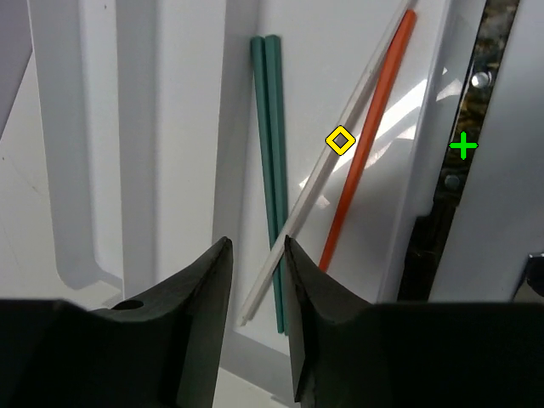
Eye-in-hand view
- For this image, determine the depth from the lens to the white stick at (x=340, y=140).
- It's 185 mm away.
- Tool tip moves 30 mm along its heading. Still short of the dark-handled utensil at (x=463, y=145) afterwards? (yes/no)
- Yes.
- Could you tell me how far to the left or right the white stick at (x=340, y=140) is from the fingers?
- 44 mm to the right, more or less.
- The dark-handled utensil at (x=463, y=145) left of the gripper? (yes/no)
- No.
